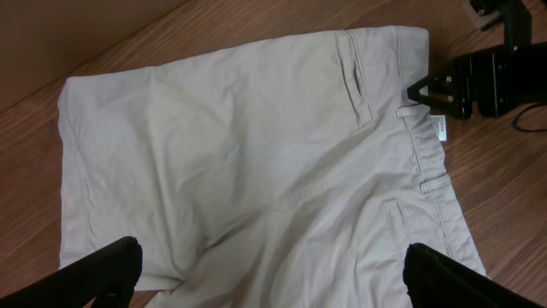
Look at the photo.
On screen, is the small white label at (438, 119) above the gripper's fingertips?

Yes

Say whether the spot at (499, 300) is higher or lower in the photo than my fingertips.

Lower

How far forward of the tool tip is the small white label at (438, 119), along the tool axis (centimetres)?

30.2 centimetres

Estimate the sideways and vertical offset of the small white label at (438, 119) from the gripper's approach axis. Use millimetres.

Right by 231 millimetres; down by 54 millimetres

